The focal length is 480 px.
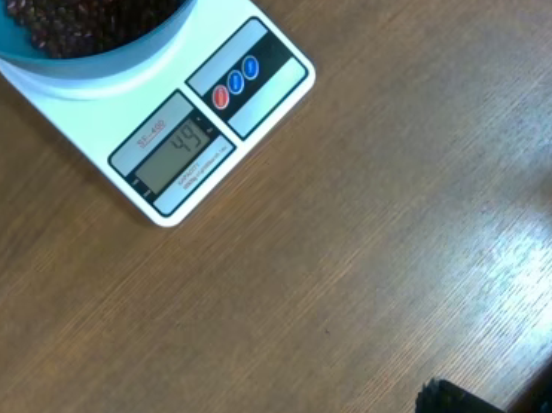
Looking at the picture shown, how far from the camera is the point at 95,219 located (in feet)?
1.04

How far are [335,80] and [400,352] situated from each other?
19.5 centimetres

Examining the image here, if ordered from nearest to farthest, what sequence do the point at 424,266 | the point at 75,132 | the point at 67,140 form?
the point at 75,132, the point at 67,140, the point at 424,266

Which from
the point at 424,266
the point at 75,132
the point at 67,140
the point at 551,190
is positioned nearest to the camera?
the point at 75,132

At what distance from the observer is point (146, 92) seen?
1.025 feet

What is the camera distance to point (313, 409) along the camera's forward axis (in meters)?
0.32

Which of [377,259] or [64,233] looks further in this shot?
[377,259]

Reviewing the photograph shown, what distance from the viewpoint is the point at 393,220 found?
0.35 meters

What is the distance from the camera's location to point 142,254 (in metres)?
0.32

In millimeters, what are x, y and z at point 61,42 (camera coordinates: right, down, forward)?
(-133, -103, 288)

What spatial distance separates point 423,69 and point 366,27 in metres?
0.05

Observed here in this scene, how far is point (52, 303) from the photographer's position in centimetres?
30.2

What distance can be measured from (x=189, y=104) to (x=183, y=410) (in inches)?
7.99

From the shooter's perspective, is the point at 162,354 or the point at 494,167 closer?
the point at 162,354

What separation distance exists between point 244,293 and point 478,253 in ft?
0.54

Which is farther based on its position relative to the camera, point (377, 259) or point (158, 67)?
point (377, 259)

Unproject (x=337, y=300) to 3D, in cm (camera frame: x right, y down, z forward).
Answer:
(4.0, 6.5, 33.7)

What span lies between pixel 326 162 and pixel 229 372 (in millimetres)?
159

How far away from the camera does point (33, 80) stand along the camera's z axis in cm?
28.7

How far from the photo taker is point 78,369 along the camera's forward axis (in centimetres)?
29.9

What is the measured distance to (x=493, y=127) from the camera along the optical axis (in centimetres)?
37.7

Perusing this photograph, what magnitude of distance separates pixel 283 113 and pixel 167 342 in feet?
0.57

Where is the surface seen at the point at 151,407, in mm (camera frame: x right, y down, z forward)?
(-82, 133, 304)
